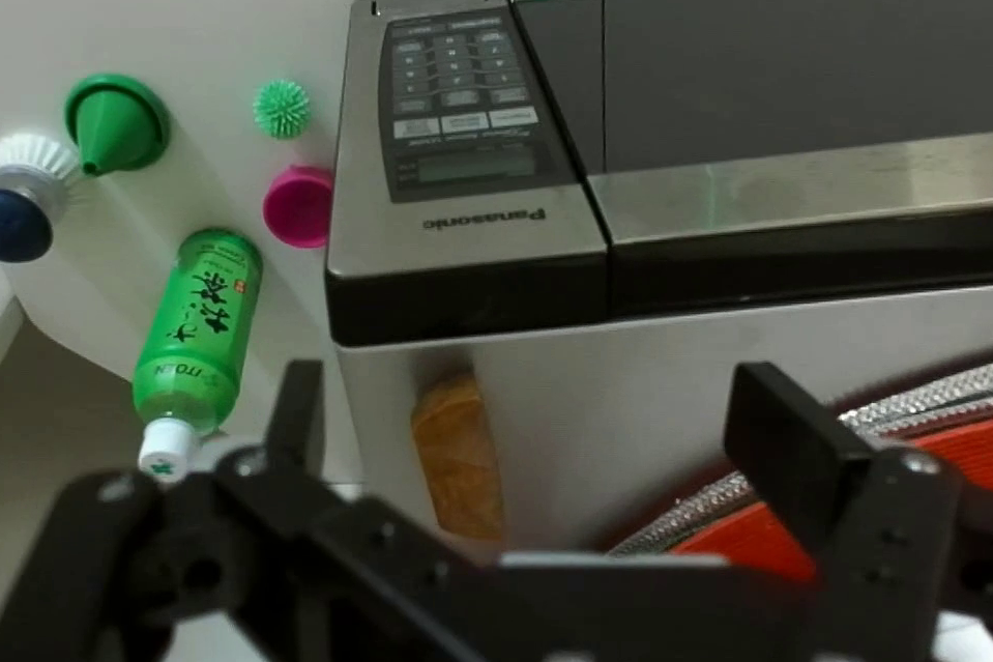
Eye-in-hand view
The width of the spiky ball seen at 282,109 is 4 cm.
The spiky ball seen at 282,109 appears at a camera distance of 50 cm.
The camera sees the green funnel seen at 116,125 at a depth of 50 cm.
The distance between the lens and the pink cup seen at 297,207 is 54 cm.
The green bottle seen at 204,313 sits 51 cm from the camera.
